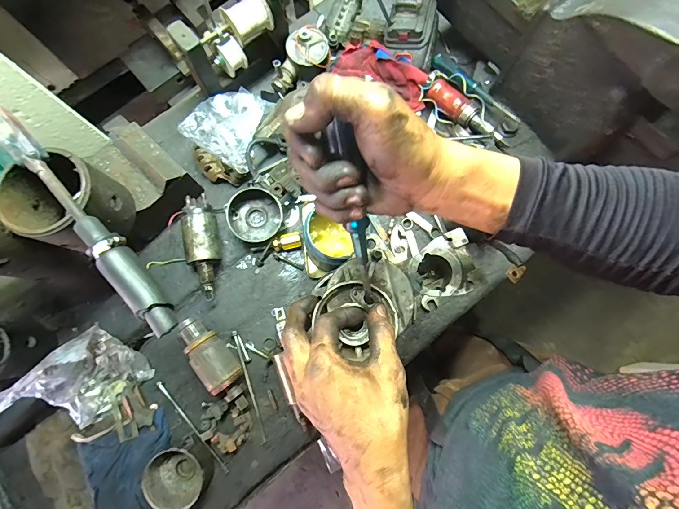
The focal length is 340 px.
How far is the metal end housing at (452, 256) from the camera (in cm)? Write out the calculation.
Opposite edges: (457, 227), (457, 295)
Physical span ≈ 7.6 cm
Span in pixels = 295 - 227 = 68 px
Depth = focal length * physical span / span in pixels = 340 * 7.6 / 68 = 38.0 cm
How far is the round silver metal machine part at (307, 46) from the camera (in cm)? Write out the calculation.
Opposite edges: (285, 46), (329, 46)
Physical span ≈ 7.0 cm
Span in pixels = 329 - 285 = 44 px
Depth = focal length * physical span / span in pixels = 340 * 7.0 / 44 = 54.1 cm
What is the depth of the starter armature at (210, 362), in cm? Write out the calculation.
Opposite edges: (185, 319), (231, 386)
Physical span ≈ 11.7 cm
Span in pixels = sqrt((231 - 185)^2 + (386 - 319)^2) = 81 px
Depth = focal length * physical span / span in pixels = 340 * 11.7 / 81 = 49.1 cm
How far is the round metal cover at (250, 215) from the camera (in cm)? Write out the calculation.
Opposite edges: (225, 215), (283, 215)
Physical span ≈ 9.0 cm
Span in pixels = 283 - 225 = 58 px
Depth = focal length * physical span / span in pixels = 340 * 9.0 / 58 = 52.8 cm
